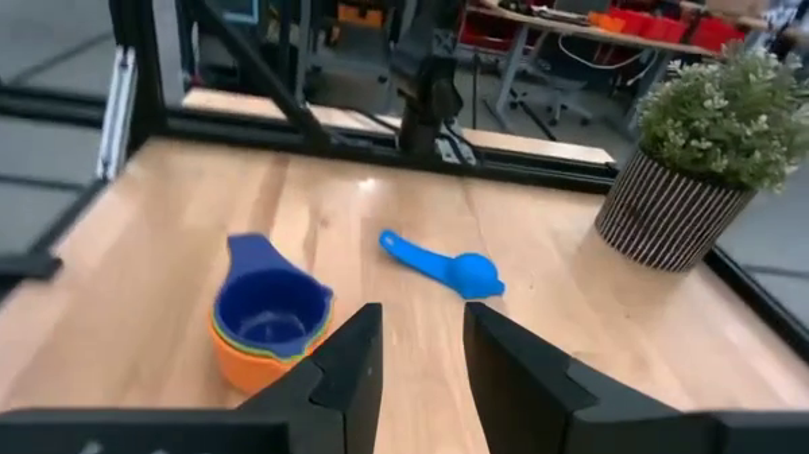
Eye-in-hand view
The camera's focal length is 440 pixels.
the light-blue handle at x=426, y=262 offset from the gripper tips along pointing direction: 31 cm
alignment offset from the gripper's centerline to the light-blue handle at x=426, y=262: right: 4 cm / down: 12 cm
